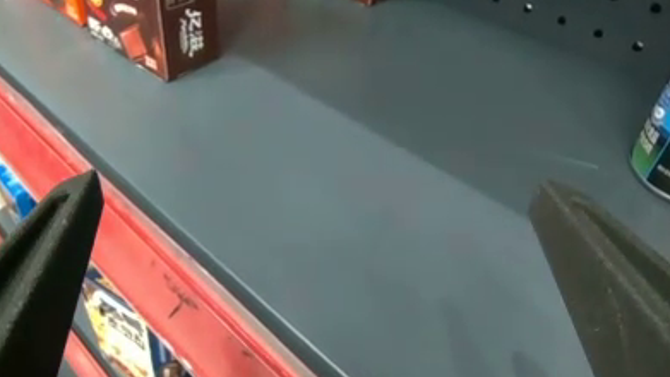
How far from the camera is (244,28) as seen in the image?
0.41m

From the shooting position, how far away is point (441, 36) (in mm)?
418

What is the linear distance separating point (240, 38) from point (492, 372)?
0.910 ft

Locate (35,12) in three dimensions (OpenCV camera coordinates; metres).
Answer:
(-0.223, -0.131, 0.405)

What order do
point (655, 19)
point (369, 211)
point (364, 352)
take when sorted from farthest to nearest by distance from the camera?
1. point (655, 19)
2. point (369, 211)
3. point (364, 352)

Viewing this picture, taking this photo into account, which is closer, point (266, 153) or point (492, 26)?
point (266, 153)

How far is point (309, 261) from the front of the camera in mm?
260

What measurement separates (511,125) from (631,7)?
0.383 feet

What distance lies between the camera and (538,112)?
0.36 metres

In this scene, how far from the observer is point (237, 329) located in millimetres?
249

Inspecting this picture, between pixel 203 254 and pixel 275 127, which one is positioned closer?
pixel 203 254

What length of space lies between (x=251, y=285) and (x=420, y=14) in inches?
11.00

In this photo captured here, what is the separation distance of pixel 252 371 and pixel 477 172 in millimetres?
158

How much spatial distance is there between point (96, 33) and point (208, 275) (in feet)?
0.72

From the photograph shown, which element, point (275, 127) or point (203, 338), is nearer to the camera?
point (203, 338)

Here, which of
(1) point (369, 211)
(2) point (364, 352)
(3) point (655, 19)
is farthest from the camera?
(3) point (655, 19)

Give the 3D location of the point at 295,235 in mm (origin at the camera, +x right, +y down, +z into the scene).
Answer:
(-20, 22, 270)

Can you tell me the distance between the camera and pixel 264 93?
0.35 m

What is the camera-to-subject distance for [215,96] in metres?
0.34

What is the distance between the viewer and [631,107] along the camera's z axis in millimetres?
368

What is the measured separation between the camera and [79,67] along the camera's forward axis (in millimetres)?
356

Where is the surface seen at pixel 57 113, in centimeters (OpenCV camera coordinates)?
(-16.4, -4.4, 32.1)

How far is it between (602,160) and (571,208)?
0.24 m
